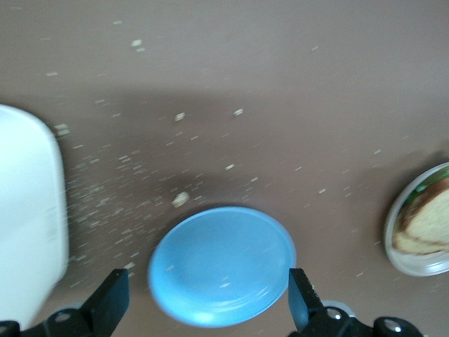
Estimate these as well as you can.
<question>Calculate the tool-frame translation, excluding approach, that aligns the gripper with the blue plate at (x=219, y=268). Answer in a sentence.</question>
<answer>Go 0.1 cm to the left and 9.8 cm down.</answer>
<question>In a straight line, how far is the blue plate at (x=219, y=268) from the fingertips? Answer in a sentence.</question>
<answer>The blue plate is 24.2 cm away.</answer>
